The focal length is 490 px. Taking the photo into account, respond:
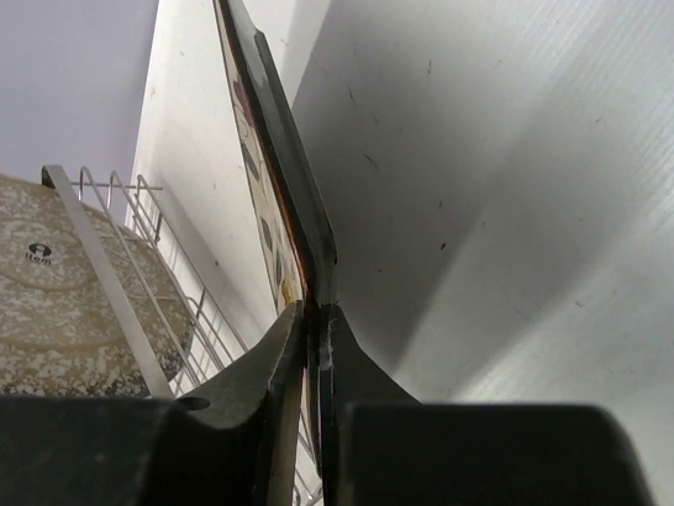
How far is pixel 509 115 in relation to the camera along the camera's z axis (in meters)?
0.22

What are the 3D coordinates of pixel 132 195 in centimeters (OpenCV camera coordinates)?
(-25.8, -7.2, 60.9)

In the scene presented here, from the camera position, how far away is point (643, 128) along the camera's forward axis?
180mm

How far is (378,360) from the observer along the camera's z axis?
0.31 m

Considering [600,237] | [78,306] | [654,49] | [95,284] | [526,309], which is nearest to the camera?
[654,49]

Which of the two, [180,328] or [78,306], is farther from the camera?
[180,328]

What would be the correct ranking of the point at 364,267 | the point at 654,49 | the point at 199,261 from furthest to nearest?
the point at 199,261 > the point at 364,267 > the point at 654,49

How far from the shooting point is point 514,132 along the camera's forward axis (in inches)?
8.61

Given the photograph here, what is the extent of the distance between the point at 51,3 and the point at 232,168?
229mm

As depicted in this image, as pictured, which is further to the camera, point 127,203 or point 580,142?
point 127,203

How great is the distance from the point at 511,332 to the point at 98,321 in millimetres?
290

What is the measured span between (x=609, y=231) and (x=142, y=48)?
489 millimetres

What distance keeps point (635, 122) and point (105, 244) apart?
403 mm

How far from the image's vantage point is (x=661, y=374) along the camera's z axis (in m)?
0.19

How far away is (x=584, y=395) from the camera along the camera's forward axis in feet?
0.69

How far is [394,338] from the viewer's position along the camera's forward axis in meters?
0.30

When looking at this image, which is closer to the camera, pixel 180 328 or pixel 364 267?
pixel 364 267

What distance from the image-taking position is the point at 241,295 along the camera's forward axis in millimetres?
435

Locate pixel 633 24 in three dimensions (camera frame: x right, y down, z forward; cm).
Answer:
(10.9, -8.4, 17.8)

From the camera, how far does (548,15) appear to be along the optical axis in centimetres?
20.0

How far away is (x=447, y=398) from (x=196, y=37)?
1.203ft

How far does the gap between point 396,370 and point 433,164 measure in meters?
0.13

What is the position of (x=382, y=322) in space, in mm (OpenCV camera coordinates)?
(28, 44, 302)
